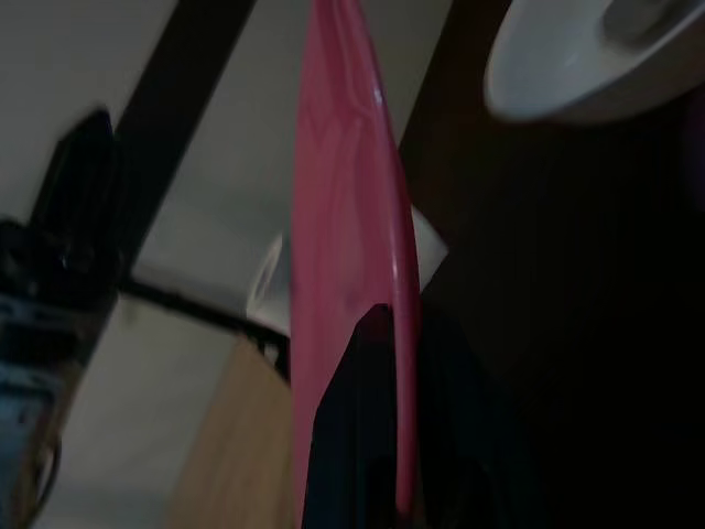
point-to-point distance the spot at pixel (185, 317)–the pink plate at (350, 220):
0.792 meters
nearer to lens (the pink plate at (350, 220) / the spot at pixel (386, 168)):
the spot at pixel (386, 168)
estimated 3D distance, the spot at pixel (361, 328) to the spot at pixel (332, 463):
0.028 meters
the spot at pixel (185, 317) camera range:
0.856 meters
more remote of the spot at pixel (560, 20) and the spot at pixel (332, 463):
the spot at pixel (560, 20)
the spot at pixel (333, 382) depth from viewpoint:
0.075 meters
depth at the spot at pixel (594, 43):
0.269 meters
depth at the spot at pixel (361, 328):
0.086 meters
